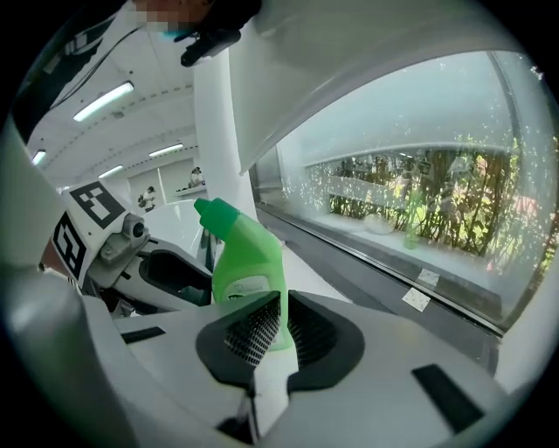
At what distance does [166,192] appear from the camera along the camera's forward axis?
5.014 m

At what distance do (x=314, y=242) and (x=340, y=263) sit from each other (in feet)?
0.422

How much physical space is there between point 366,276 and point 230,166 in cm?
63.8

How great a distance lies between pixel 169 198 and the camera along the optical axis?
5.113 meters

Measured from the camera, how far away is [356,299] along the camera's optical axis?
8.57 inches

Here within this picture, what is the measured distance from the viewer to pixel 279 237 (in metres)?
0.576

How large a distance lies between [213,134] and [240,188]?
28.1 cm

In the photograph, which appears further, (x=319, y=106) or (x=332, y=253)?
(x=332, y=253)

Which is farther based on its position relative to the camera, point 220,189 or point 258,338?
point 220,189

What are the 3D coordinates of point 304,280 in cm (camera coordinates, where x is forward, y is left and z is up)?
(32.1, -6.2, -14.7)

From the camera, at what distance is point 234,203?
621mm

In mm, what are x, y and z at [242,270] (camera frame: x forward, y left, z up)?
(112, 34, -43)

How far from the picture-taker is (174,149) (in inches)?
173.48

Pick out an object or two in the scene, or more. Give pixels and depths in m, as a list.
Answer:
- bottle (248, 267): 0.112 m

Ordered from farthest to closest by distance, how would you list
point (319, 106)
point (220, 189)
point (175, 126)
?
point (175, 126) → point (220, 189) → point (319, 106)

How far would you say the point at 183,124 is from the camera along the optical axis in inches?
130.16

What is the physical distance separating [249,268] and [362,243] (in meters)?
0.345

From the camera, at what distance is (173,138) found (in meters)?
3.797
